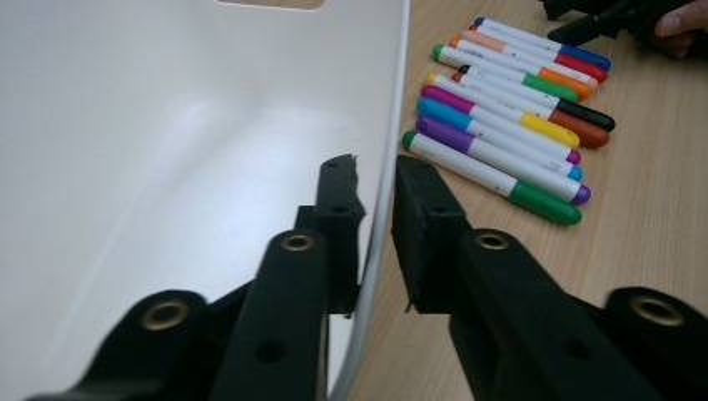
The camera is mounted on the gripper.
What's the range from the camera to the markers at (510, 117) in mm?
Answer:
291mm
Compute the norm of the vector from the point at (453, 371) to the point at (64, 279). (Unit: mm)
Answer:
228mm
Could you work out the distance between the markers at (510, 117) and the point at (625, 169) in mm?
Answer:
97mm
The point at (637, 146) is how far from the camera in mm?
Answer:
297mm
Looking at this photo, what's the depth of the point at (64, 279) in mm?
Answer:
211mm
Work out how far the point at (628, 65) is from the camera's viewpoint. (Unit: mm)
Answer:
361mm
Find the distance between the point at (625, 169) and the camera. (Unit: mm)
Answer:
281mm
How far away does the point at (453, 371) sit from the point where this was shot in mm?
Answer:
191mm
